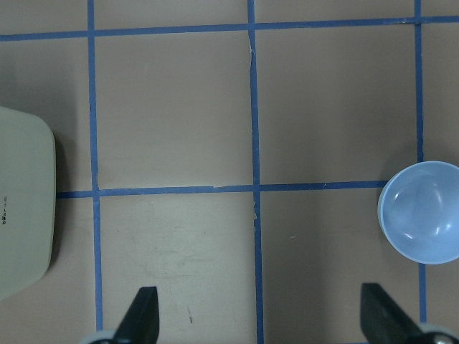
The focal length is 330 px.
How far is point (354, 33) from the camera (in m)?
0.486
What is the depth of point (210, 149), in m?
0.494
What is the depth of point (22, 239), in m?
0.415
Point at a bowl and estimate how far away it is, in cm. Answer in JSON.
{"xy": [418, 204], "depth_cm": 48.4}
